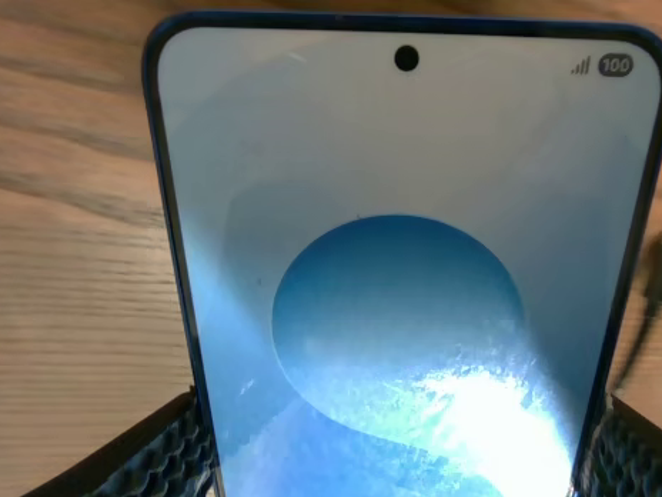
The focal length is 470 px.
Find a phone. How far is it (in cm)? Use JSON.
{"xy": [408, 159], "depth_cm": 6.9}
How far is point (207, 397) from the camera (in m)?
0.085
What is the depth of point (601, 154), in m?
0.068
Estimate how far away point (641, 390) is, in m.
0.220
